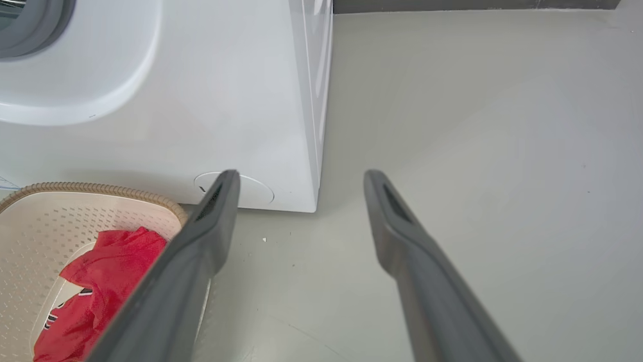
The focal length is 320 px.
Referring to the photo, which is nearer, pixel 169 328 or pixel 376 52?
pixel 169 328

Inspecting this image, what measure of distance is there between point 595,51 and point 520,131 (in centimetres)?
31.0

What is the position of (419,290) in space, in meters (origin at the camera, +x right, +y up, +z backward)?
(0.022, -0.025, -0.075)

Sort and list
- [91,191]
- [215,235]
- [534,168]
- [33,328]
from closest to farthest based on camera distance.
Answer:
[215,235] < [91,191] < [33,328] < [534,168]

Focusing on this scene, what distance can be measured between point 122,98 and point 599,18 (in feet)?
3.290

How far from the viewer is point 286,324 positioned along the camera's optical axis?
43.9cm

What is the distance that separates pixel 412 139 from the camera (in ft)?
1.926

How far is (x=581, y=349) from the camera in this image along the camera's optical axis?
0.409 meters

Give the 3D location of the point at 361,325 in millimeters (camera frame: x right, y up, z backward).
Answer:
(51, -189, -435)

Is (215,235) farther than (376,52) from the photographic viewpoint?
No

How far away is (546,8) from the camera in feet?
2.503

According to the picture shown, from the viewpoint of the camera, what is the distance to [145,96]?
284 millimetres

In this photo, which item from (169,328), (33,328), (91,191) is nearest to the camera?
(169,328)

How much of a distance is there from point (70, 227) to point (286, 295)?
351mm

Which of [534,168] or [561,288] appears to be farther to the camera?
[534,168]

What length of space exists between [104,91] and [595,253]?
2.160 feet

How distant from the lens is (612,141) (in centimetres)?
55.9

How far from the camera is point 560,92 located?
624 millimetres

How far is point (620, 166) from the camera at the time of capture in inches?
21.00

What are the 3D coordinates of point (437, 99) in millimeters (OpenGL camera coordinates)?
(228, 161, -635)

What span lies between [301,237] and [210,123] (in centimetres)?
25.1

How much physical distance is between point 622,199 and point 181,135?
0.643m

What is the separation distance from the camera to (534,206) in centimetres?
50.8
